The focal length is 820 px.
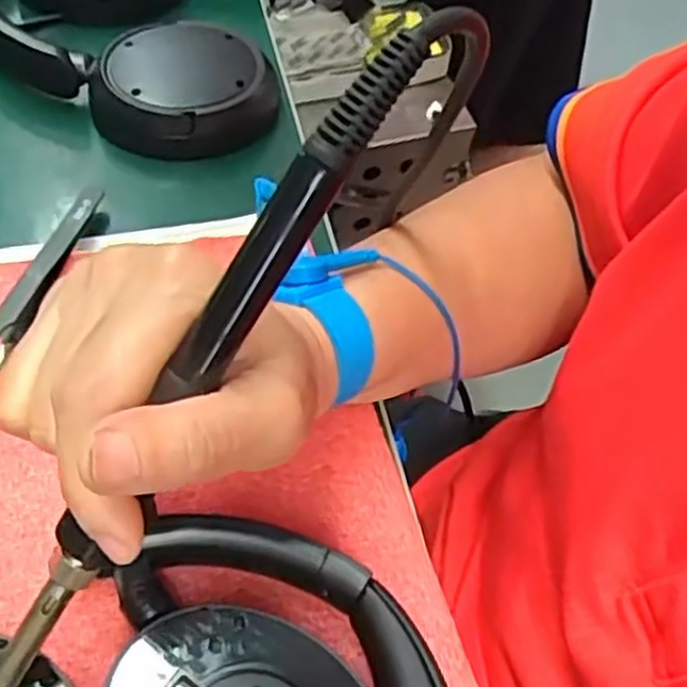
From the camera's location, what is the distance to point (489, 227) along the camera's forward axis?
1.115 ft

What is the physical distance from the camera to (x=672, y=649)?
253 millimetres

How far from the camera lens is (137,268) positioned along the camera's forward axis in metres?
0.208

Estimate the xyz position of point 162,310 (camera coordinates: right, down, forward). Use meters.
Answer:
(-0.045, -0.008, 0.196)

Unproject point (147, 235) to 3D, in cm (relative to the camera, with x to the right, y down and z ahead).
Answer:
(-8.9, -4.8, 36.4)

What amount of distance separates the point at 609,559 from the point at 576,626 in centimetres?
3.0

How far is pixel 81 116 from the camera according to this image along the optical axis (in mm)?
400

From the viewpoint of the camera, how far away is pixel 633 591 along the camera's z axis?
27.1 centimetres

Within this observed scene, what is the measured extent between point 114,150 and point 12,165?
0.048 metres

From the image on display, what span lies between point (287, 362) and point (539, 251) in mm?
163

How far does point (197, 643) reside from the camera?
0.238m

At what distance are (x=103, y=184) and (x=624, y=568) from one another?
0.274 meters

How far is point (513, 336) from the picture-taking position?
35.2 centimetres

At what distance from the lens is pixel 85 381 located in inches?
7.32

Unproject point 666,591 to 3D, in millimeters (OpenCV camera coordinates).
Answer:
(98, 77, 258)

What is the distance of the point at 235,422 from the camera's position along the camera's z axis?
19.2 cm
